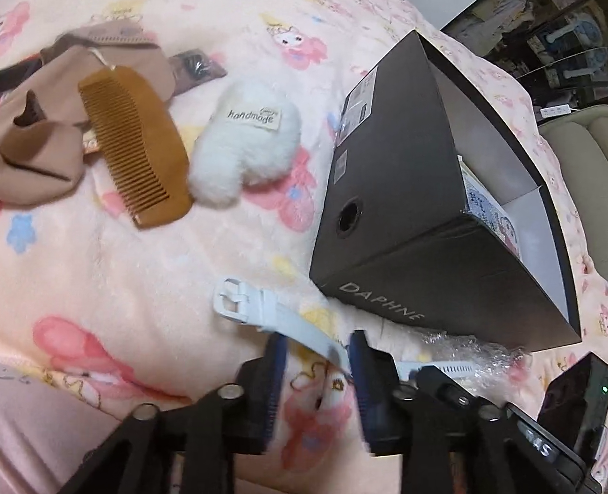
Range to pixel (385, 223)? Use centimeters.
Roughly 13 centimeters.
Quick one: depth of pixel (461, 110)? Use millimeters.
It's about 259 millimeters away.
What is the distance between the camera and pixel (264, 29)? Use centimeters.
I'd estimate 24 centimeters.
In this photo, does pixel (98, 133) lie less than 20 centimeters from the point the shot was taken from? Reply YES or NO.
YES.
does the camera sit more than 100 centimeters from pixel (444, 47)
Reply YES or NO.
NO.
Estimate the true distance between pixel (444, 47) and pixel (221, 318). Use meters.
About 0.94 meters, straight-line.
